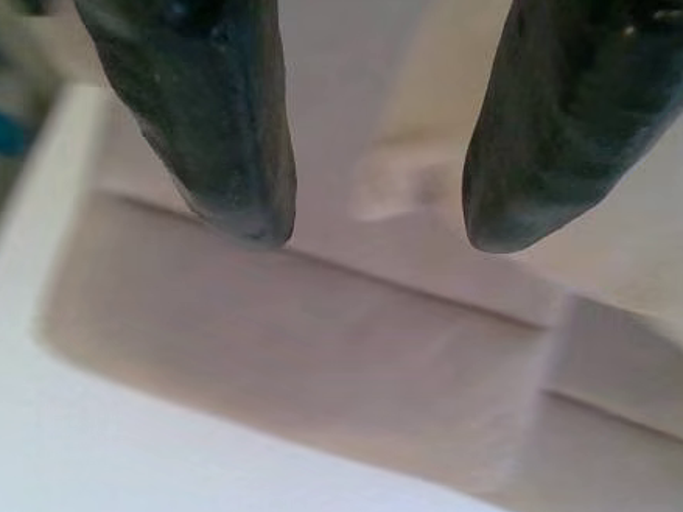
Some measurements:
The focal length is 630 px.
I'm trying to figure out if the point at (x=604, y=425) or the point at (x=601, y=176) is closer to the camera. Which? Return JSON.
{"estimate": "point at (x=601, y=176)"}

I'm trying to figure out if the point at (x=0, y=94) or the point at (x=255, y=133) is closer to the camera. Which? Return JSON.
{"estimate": "point at (x=255, y=133)"}

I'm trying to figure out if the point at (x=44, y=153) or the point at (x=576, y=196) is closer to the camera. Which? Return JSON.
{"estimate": "point at (x=576, y=196)"}

